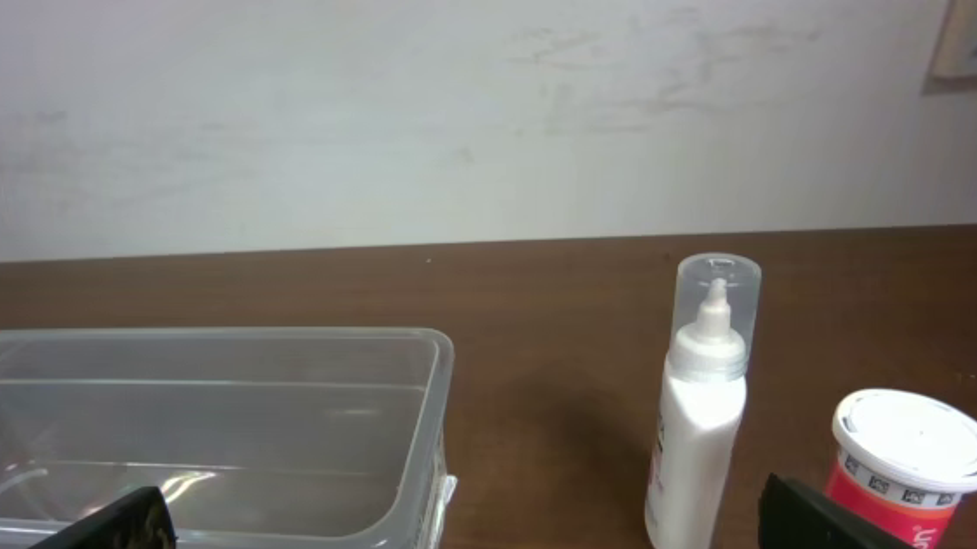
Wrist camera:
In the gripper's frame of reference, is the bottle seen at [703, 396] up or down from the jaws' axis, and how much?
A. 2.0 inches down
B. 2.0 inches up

A.

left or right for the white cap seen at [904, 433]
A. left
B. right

B.

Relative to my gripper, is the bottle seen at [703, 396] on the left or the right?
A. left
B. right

B.

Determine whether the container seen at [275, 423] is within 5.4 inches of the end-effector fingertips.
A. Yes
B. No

B.

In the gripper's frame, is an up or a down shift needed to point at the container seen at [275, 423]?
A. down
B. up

A.

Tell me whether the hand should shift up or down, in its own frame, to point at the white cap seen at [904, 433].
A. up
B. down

B.

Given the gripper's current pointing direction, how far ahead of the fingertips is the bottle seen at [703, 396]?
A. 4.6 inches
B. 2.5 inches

A.

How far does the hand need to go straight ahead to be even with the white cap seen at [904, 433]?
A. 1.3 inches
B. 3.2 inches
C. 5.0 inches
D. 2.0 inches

B.

